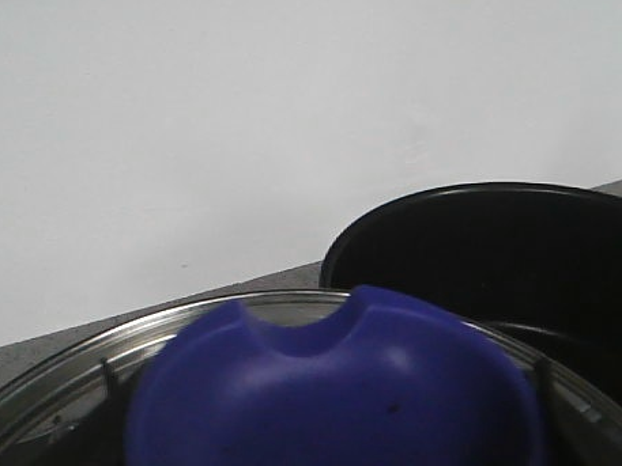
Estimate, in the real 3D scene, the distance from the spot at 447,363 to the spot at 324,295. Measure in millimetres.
About 83 mm.
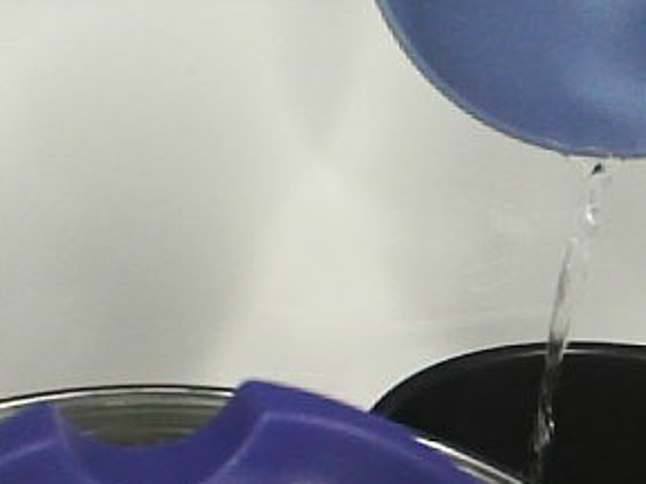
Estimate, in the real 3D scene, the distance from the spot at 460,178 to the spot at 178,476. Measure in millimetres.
About 428 mm.
